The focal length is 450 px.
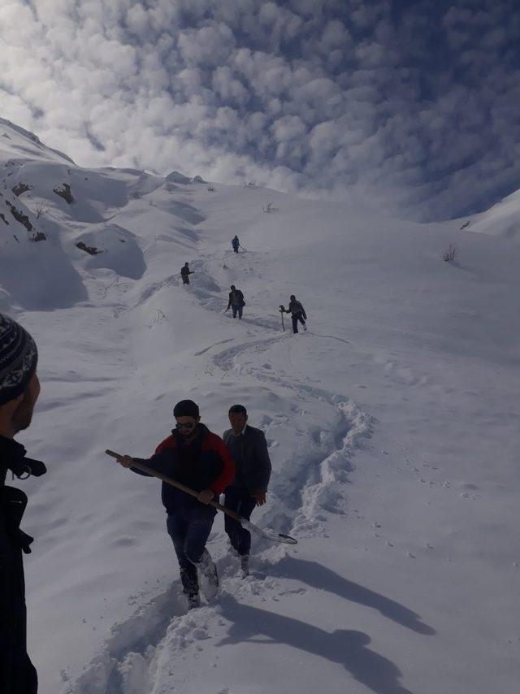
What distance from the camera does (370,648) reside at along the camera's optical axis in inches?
140

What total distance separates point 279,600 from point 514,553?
9.14 feet

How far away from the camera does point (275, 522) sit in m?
5.70

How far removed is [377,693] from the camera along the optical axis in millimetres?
3094

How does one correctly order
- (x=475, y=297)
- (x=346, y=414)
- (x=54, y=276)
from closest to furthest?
(x=346, y=414)
(x=475, y=297)
(x=54, y=276)

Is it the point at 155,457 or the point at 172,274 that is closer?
the point at 155,457

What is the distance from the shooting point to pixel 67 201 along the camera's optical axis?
1614 inches

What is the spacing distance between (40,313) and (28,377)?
19.8 metres

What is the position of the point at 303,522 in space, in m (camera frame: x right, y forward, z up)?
(0.55, 5.65, -2.22)

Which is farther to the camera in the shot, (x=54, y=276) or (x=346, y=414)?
(x=54, y=276)

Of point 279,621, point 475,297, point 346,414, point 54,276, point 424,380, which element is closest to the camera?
point 279,621

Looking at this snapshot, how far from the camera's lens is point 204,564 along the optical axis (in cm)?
419

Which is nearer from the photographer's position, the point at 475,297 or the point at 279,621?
the point at 279,621

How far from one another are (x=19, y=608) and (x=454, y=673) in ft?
10.6

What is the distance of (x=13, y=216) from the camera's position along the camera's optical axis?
81.3 feet

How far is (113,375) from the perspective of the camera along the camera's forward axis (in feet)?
41.4

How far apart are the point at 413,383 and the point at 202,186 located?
184ft

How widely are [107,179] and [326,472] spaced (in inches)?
2194

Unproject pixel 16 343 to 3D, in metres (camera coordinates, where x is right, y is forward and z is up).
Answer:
(-0.90, 1.65, 0.01)

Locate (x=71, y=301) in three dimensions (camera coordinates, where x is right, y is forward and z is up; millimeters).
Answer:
(-9294, 21906, 2259)

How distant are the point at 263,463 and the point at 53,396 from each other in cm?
685

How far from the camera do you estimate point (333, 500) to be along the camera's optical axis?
20.3 feet

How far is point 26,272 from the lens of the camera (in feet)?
72.3
